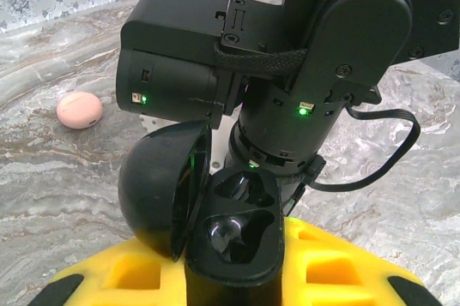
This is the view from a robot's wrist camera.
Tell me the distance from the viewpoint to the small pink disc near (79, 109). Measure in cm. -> 38.1 centimeters
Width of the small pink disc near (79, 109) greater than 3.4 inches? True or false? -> false
